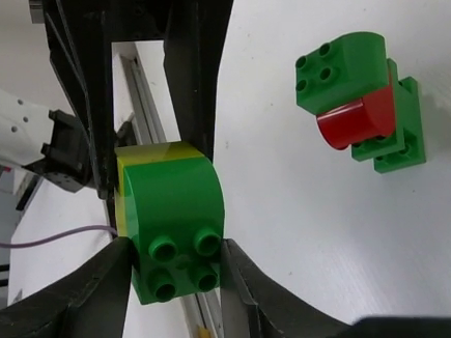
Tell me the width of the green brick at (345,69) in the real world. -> 3.5 centimeters
